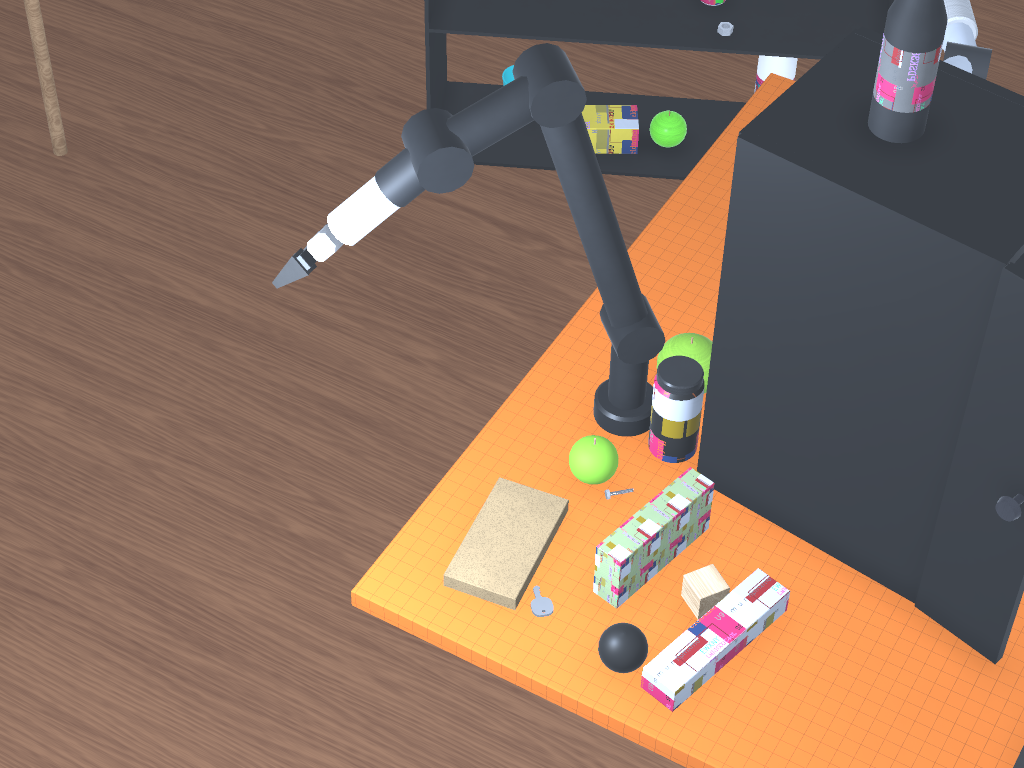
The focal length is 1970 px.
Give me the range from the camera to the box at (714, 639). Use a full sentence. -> The depth of the box at (714, 639) is 222 cm.
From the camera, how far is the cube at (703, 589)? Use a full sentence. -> The depth of the cube at (703, 589) is 227 cm.
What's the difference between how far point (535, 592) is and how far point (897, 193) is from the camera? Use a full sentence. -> Subtracting the depth of point (897, 193) from that of point (535, 592) gives 32 cm.
